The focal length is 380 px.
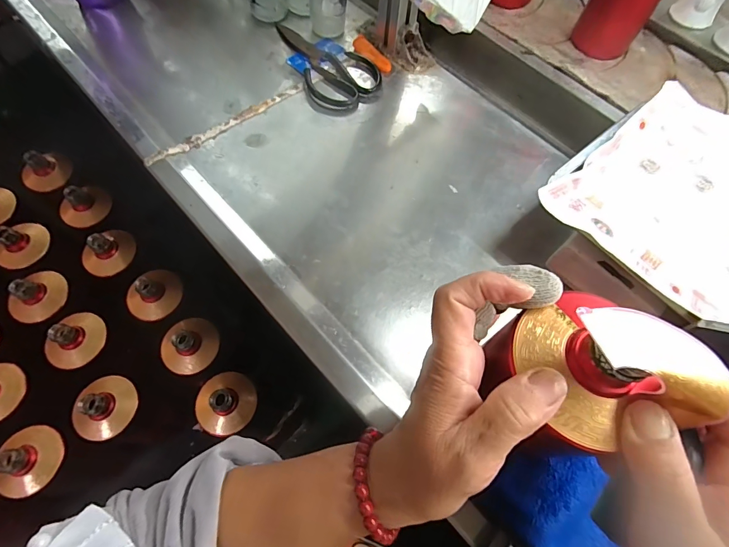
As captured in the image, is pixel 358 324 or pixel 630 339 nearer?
pixel 630 339

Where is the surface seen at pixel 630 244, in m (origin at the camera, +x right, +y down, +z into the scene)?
(0.259, -0.028, 0.372)

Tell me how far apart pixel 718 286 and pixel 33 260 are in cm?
87.5

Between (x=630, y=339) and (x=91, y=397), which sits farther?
(x=91, y=397)

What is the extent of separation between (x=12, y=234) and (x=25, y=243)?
0.02 m

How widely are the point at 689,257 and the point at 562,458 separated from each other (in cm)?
24.8

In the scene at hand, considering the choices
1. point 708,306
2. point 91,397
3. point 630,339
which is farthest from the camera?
point 91,397

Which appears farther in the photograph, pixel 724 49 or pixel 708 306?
pixel 724 49

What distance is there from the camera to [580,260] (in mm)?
380

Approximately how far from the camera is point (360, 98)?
0.53 m

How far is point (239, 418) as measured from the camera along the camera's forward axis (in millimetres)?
502

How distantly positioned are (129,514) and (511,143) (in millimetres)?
544

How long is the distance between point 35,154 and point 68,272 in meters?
0.21

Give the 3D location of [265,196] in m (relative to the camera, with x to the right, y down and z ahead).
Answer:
(-0.121, -0.094, 0.467)

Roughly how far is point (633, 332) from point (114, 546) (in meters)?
0.30

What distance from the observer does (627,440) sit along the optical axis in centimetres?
17.4

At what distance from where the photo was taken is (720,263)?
379 millimetres

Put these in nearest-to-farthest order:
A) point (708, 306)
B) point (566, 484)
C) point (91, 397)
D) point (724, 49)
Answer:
point (566, 484) < point (708, 306) < point (91, 397) < point (724, 49)

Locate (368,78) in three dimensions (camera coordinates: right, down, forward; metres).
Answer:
(0.006, -0.280, 0.551)

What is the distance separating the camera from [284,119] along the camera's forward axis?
0.51 m

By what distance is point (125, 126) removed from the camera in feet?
1.53

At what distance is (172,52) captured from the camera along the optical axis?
0.54m

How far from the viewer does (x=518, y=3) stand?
0.60m
